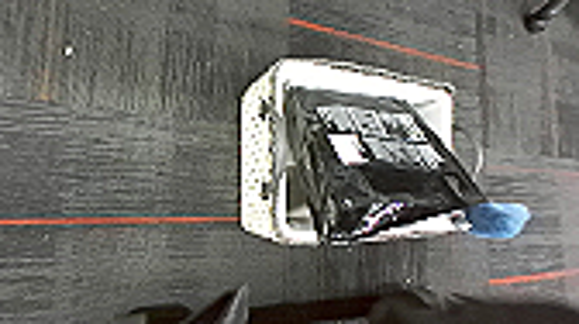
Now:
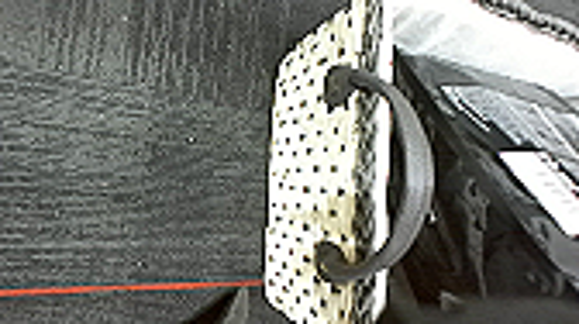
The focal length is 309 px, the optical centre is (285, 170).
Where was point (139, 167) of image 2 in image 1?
[170, 156]
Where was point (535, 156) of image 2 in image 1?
[348, 136]
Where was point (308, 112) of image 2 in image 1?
[255, 123]
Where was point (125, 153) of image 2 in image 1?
[162, 149]
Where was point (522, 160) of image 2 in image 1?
[339, 138]
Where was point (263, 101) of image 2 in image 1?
[234, 117]
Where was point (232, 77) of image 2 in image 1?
[216, 105]
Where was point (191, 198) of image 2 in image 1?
[199, 172]
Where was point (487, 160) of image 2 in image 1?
[322, 138]
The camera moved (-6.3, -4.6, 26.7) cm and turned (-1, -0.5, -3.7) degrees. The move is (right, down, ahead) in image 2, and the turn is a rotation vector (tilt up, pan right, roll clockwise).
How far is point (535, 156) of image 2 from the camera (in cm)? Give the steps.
Match in image 1: (348, 136)
Lens distortion: small
Without the rotation = (348, 136) rotated by (1, 0.5, 3.7) degrees = (353, 135)
Shift in x = 353 - 535 = -182 px
Pixels from centre = 353 - 285 = 68 px
Depth = (focal length * move right - pixels from centre * move ahead) / shift = (309 * (-6.3) - 68 * 26.7) / (-182) = (-1946.7 - 1815.6) / (-182) = -3762.3 / (-182) = 20.7 cm
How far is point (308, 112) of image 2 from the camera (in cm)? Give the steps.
Match in image 1: (255, 123)
Lens distortion: small
Without the rotation = (255, 123) rotated by (1, 0.5, 3.7) degrees = (261, 116)
Shift in x = 261 - 308 = -47 px
Pixels from centre = 261 - 285 = -24 px
Depth = (focal length * move right - pixels from centre * move ahead) / shift = (309 * (-6.3) - (-24) * 26.7) / (-47) = (-1946.7 - (-640.8)) / (-47) = -1305.9 / (-47) = 27.8 cm
